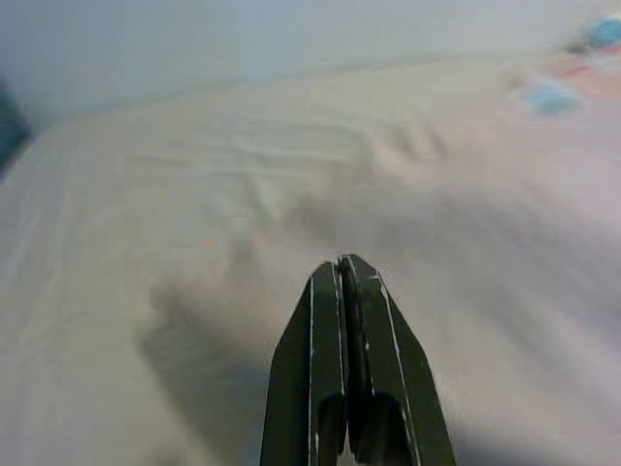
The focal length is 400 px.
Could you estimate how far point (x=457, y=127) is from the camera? Looks like 54.6 cm.
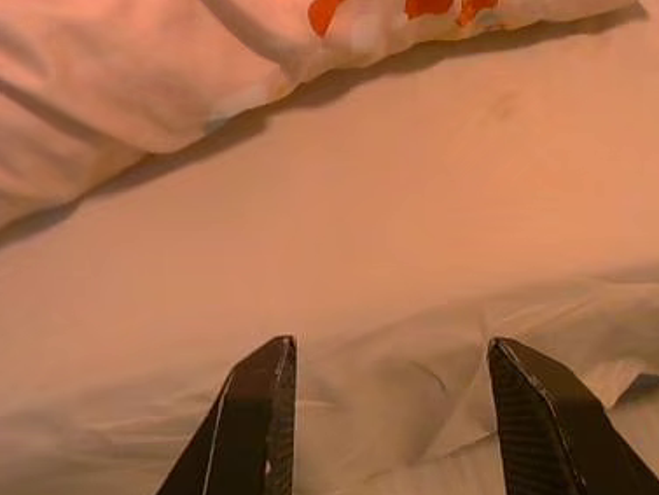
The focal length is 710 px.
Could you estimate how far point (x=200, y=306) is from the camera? Looks like 39.5 cm.
